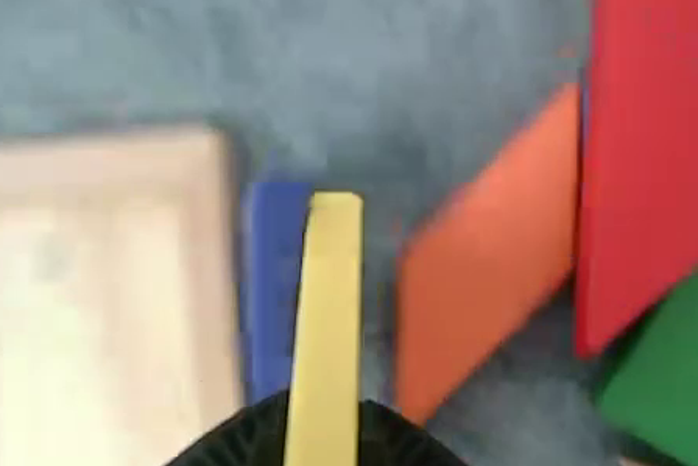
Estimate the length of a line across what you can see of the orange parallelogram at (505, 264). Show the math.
Actual size ≈ 2.8 cm
Edges: (445, 204), (544, 303)
Size in the image = √((544 - 445)² + (303 - 204)²) = 140 px
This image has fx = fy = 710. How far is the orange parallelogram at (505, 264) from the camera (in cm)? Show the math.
Distance from the camera = focal length · actual size / size in the image = 710 · 2.8 / 140 = 14.2 cm
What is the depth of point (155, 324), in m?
0.161
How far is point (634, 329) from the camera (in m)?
0.143
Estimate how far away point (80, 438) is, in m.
0.167
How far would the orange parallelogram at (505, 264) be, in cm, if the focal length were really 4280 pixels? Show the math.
Distance from the camera = focal length · actual size / size in the image = 4280 · 2.8 / 140 = 85.6 cm
